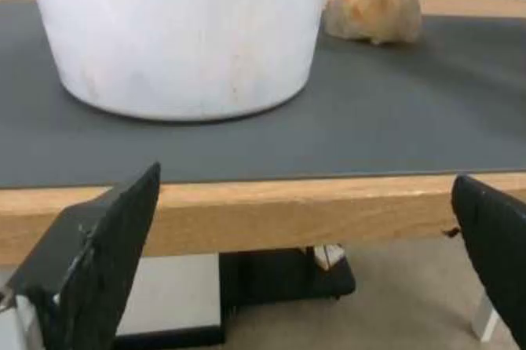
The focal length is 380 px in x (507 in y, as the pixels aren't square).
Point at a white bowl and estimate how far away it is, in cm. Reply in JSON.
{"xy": [182, 5], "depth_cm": 20.9}
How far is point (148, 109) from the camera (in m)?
0.239
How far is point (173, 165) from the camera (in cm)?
21.6
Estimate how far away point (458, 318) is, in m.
1.225
